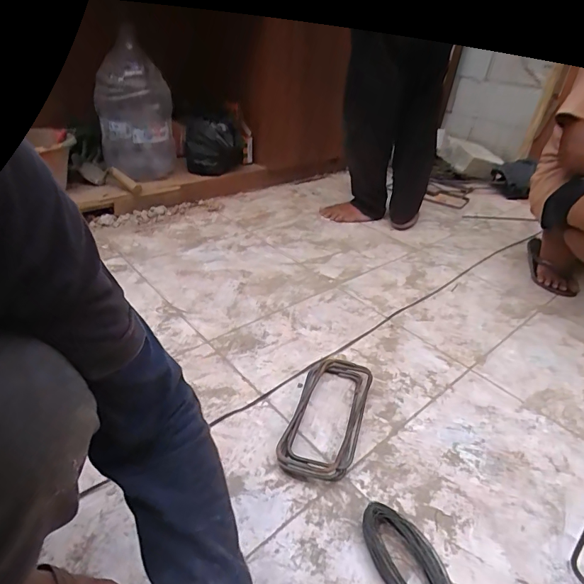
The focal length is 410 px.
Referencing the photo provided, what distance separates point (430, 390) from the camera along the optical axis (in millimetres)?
820

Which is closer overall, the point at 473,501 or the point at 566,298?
the point at 473,501

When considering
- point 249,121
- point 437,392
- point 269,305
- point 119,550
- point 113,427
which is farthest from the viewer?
point 249,121

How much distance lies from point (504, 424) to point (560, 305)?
0.544 meters

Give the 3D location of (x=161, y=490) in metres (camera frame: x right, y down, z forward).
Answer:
(-0.100, 0.152, 0.314)

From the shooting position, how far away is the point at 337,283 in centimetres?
113.2

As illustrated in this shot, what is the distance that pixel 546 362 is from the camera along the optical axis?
0.917 meters

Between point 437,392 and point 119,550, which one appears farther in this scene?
point 437,392

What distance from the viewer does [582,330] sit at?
3.408 feet

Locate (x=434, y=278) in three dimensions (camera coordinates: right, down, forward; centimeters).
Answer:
(42.4, -4.1, 121.2)

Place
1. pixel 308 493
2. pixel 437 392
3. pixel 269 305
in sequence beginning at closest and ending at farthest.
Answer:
pixel 308 493, pixel 437 392, pixel 269 305

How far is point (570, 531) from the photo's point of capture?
23.69 inches

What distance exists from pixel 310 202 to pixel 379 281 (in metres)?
0.730

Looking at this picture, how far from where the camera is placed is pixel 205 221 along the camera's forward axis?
144.5 cm

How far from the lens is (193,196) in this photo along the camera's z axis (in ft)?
5.326

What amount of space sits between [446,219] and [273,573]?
1464 mm

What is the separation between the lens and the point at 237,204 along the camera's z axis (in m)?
1.656

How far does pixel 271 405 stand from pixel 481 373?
0.461m

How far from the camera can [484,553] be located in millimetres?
564

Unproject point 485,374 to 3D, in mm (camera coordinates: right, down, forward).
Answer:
(412, 176, 872)

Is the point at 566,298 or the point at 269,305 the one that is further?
the point at 566,298

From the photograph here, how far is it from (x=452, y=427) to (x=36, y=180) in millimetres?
742

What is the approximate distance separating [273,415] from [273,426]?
2.4 cm
